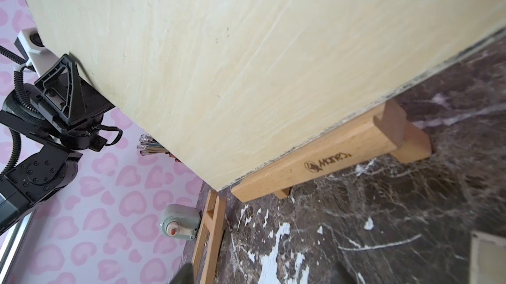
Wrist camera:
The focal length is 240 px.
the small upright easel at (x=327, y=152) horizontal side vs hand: right
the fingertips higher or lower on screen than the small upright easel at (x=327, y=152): lower
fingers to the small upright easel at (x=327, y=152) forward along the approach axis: 5.6 cm
